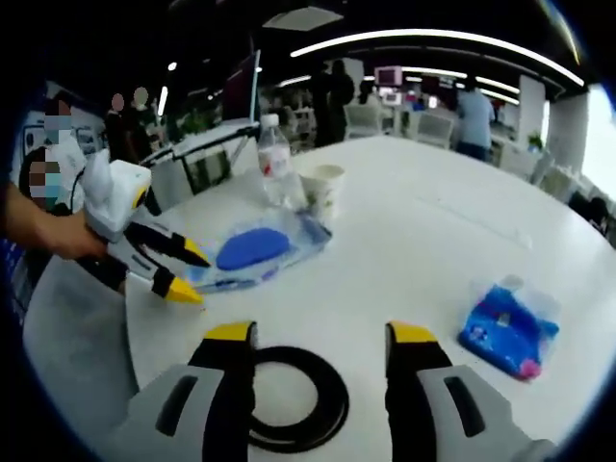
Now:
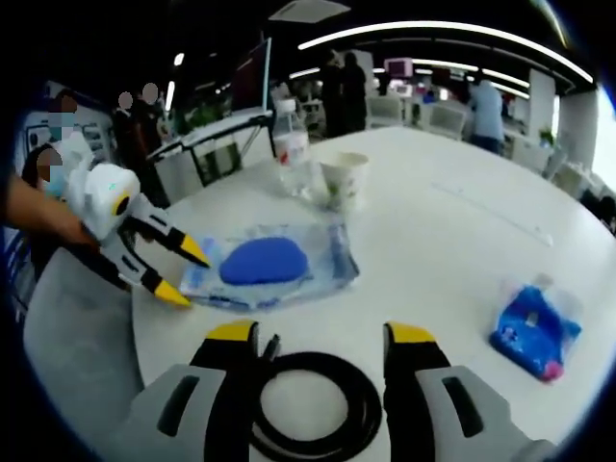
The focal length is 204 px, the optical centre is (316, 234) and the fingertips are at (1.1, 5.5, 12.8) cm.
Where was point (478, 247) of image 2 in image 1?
[452, 252]
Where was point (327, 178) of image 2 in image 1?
[306, 189]
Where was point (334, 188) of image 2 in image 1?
[312, 198]
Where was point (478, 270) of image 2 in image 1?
[450, 273]
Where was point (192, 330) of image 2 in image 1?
[185, 329]
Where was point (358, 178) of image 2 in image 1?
[335, 188]
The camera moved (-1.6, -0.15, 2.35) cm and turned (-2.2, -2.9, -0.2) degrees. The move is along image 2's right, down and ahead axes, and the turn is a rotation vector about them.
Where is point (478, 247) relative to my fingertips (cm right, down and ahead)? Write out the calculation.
Same point in image 1: (452, 252)
Lens distortion: too large to triangulate
Estimated depth ≈ 22.2 cm
Right of the camera ≈ 23.1 cm
Down from the camera ≈ 1.9 cm
Offset = (right, down, depth) - fingertips = (23.1, 1.9, 22.2) - (1.1, 5.5, 12.8) = (22.0, -3.6, 9.4) cm
Would closing now pinch that exact spot? no
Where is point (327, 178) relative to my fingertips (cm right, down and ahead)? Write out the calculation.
Same point in image 1: (306, 189)
Lens distortion: small
Without the rotation = (306, 189) rotated by (2.2, 2.9, 0.2) degrees = (316, 181)
Shift in x = 316 - 327 = -11 px
Pixels from centre = 316 - 316 = 0 px
Depth = (focal length · move right - pixels from centre · move ahead) / shift = (204 · (-1.6) - 0 · 2.35) / (-11) = (-326.4 - 0) / (-11) = -326.4 / (-11) = 29.7 cm
Right of the camera ≈ 1.7 cm
Down from the camera ≈ -8.3 cm
Offset = (right, down, depth) - fingertips = (1.7, -8.3, 29.7) - (1.1, 5.5, 12.8) = (0.6, -13.8, 16.9) cm
Would closing now pinch that exact spot? no
